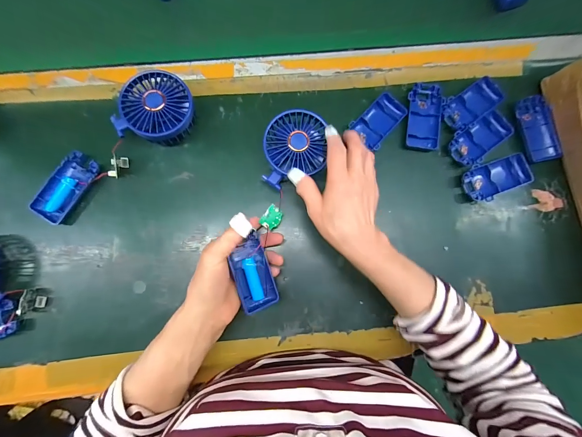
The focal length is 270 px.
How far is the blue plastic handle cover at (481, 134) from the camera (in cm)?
38.1
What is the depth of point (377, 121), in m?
0.376
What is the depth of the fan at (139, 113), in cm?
34.6
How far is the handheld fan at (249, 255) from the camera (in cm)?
33.9
